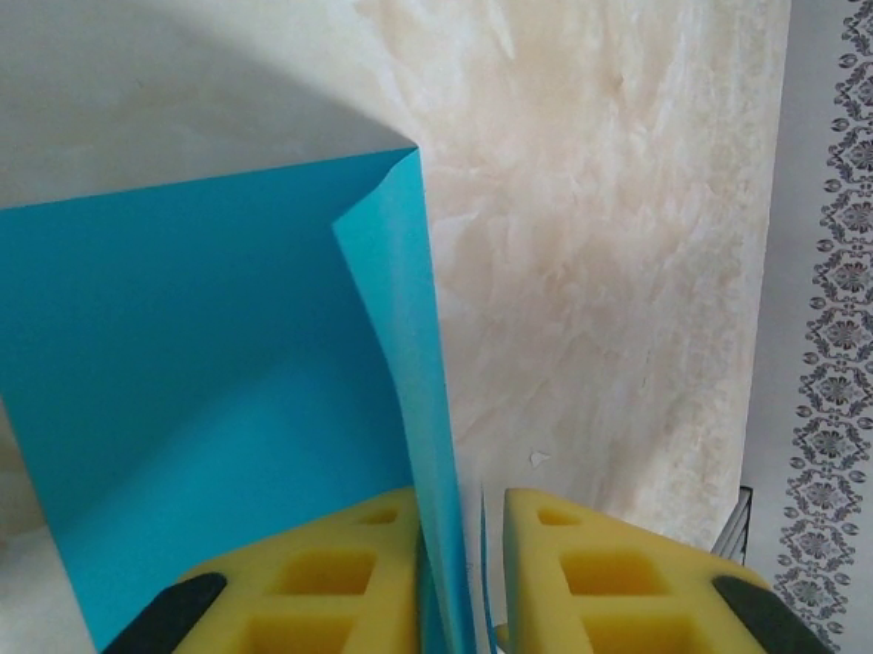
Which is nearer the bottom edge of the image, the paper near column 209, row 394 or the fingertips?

the fingertips

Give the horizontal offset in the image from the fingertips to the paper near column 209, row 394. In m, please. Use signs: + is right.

-0.048

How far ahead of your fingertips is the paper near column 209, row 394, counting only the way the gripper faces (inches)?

0.7

